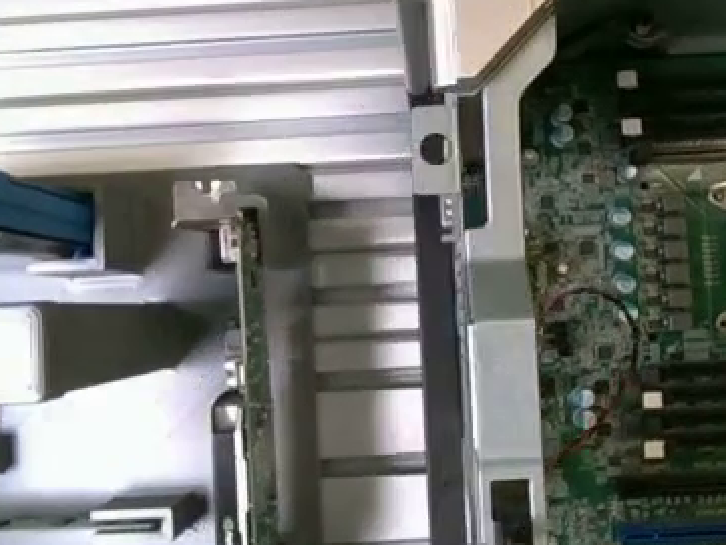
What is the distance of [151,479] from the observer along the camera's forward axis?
37.0 cm

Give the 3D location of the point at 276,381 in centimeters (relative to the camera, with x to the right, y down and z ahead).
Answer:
(-3.9, 5.0, 36.9)

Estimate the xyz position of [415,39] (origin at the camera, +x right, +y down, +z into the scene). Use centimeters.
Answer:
(1.7, -7.3, 24.8)

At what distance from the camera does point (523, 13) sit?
0.20 metres

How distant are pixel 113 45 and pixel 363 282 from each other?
167mm

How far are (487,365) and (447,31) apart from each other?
0.09m

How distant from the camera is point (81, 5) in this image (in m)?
0.39

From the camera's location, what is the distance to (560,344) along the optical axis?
1.112ft

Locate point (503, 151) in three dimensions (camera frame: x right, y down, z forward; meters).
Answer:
(0.038, -0.033, 0.213)

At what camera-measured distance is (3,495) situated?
0.38 metres

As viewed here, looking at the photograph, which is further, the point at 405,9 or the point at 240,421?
the point at 240,421

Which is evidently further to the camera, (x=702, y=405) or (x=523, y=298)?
(x=702, y=405)

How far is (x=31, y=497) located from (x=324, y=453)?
0.14 meters

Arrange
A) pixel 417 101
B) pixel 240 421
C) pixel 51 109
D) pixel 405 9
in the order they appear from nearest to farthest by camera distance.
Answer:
pixel 405 9, pixel 240 421, pixel 417 101, pixel 51 109

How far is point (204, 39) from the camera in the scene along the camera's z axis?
1.267 ft

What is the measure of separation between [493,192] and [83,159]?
24.6cm

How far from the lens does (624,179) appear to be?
34.3 centimetres

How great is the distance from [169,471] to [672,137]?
27.2 centimetres

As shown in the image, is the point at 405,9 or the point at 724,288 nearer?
the point at 405,9

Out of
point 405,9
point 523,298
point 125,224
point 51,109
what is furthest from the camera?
point 51,109

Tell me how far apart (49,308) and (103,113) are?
0.18 metres

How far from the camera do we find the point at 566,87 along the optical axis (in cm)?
34.8

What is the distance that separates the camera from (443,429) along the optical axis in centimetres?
35.0
